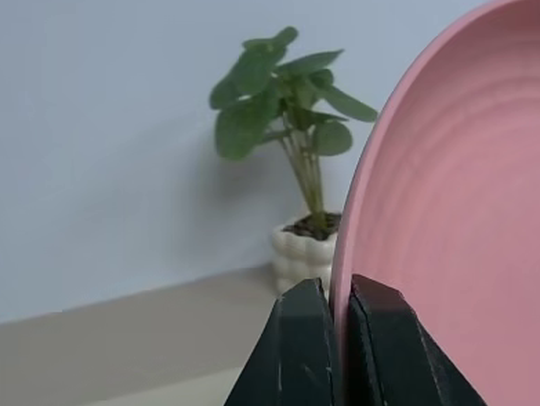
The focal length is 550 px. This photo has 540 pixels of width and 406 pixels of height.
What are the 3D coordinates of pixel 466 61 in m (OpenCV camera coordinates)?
(0.049, -0.035, 0.139)

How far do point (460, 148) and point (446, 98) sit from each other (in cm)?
1.3

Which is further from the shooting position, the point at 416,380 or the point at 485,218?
the point at 485,218

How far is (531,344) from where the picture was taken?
5.14 inches

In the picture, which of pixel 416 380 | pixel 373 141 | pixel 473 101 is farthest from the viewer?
pixel 473 101

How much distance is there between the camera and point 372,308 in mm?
79

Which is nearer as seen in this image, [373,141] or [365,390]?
[365,390]

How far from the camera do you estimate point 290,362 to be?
7.0cm

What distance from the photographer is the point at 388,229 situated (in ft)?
0.409

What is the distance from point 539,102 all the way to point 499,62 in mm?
19

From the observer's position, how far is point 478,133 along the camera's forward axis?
144mm

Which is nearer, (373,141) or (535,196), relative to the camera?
(373,141)

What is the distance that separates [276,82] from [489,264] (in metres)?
0.435

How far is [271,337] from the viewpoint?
76 millimetres

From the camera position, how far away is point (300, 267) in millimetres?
599

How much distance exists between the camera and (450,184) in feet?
0.453

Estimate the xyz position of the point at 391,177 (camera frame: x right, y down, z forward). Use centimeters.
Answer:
(2.8, -0.6, 12.7)

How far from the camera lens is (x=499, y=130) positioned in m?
0.147

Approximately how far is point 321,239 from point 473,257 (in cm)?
44.8

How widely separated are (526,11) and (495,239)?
0.194 feet

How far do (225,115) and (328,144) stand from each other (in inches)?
4.58

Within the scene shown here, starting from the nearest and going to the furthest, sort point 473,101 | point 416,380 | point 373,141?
point 416,380
point 373,141
point 473,101

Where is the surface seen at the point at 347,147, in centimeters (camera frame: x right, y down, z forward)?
(8.6, -6.1, 61.0)
